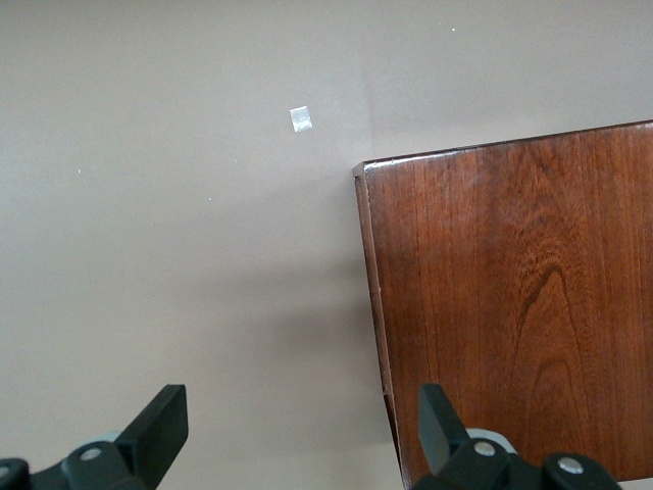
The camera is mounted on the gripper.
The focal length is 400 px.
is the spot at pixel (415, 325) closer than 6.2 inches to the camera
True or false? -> False.
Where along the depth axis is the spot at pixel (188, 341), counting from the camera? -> The spot at pixel (188, 341) sits about 579 millimeters away.
